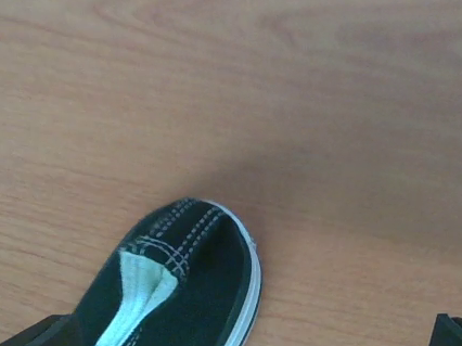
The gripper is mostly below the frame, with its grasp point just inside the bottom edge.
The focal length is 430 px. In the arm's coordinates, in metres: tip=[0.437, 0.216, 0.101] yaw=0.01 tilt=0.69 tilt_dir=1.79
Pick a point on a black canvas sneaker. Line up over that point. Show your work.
Black canvas sneaker: pixel (166, 314)
Where the gripper would land: (291, 312)
Error right in the image ≈ -0.040 m
Error up in the image ≈ 0.001 m
Image right, in the arm's axes = (cos(yaw), sin(yaw)) = (cos(0.01), sin(0.01)) = (1.000, 0.010)
Image up, in the arm's axes = (-sin(yaw), cos(yaw)) = (-0.010, 1.000)
Move = error right · image right + error up · image up = -0.040 · (1.000, 0.010) + 0.001 · (-0.010, 1.000) = (-0.040, 0.001) m
New position = tip + move = (0.437, 0.216) + (-0.040, 0.001) = (0.397, 0.217) m
Distance to move = √((-0.040)² + 0.001²) = 0.040 m
Already lined up (within 0.02 m)? 0.040 ≥ 0.02, so no
